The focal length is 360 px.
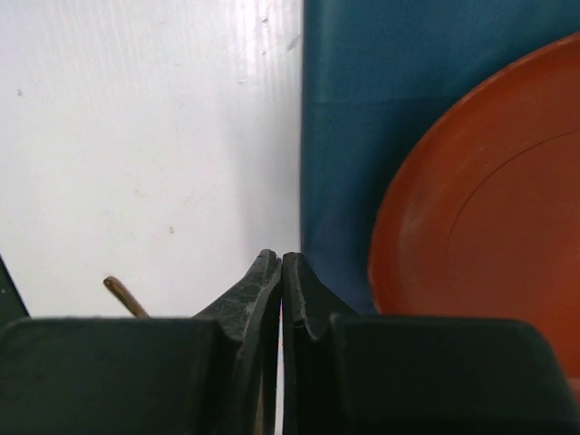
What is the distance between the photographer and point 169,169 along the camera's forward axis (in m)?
0.179

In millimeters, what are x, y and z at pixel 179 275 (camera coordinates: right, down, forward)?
(-65, 37, 213)

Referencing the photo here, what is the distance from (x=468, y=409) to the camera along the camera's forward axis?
0.092ft

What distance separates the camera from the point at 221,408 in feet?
0.123

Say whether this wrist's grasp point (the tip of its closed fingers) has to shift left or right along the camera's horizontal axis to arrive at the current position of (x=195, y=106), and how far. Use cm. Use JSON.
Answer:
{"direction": "left", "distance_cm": 3.9}

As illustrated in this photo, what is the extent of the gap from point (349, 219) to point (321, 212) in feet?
0.040

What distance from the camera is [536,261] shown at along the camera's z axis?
145 millimetres

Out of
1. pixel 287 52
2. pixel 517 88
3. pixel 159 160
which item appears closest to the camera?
pixel 517 88

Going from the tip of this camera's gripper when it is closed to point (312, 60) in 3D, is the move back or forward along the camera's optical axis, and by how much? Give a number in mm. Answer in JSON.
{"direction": "back", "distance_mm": 21}

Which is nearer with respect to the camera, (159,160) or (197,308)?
(159,160)

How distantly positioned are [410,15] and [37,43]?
166 millimetres

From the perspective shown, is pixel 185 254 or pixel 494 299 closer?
pixel 494 299

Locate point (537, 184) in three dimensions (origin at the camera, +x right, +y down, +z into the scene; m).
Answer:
(0.093, -0.011, 0.131)

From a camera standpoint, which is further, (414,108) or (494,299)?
(494,299)

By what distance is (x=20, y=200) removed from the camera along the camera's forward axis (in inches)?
8.58

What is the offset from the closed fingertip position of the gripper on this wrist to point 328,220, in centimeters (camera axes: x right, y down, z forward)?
(2.0, -1.6, 0.4)

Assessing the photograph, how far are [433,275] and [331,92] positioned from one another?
8.8cm

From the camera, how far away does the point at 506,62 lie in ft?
0.385

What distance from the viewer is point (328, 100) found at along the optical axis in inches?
5.14

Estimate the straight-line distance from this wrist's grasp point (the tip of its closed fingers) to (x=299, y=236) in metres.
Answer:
0.031

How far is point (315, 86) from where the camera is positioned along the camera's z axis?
131mm

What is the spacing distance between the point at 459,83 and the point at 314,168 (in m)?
0.060

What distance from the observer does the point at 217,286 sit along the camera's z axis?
20.9 centimetres

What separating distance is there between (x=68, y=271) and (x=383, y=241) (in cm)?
21.1

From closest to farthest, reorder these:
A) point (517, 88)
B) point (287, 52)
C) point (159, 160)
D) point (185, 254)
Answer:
point (517, 88) → point (287, 52) → point (159, 160) → point (185, 254)

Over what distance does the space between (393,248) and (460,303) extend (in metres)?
0.045

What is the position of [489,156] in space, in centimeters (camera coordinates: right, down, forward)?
(7.3, -2.1, 12.8)
